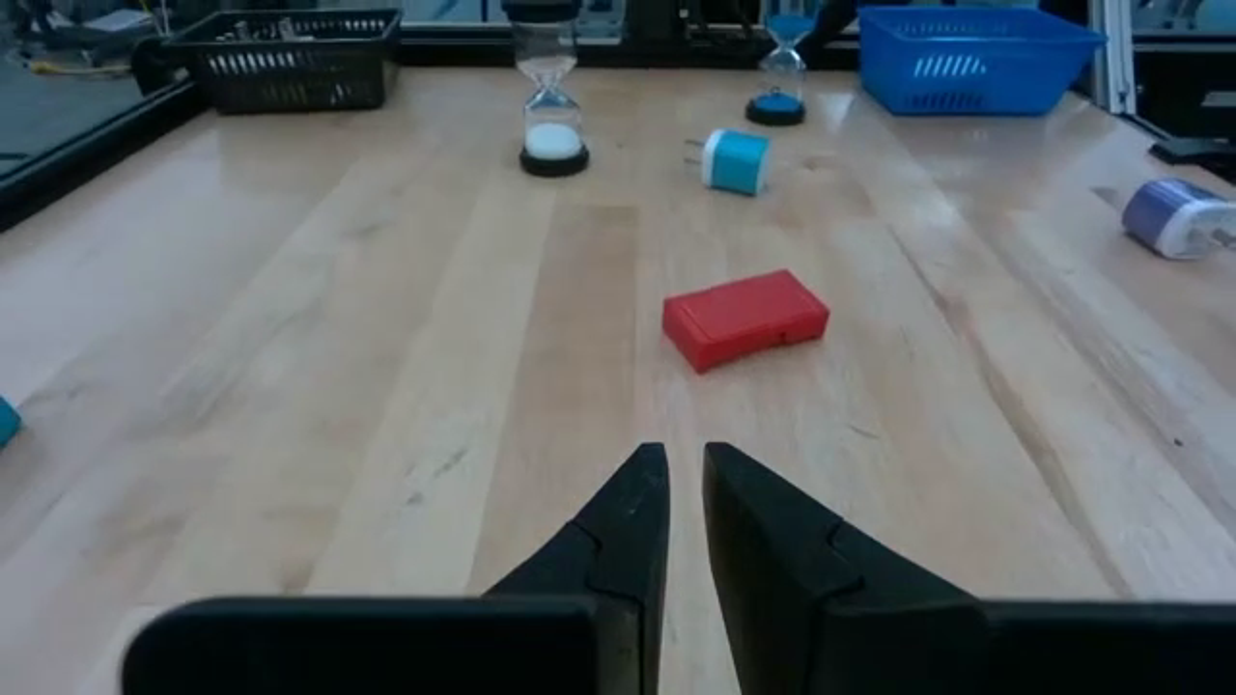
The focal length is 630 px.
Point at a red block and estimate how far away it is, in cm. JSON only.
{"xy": [761, 311], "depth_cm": 25.7}
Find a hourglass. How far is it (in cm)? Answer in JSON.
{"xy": [775, 109], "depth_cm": 45.9}
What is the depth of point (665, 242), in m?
0.332
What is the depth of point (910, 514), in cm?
19.9
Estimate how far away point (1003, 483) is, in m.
0.208
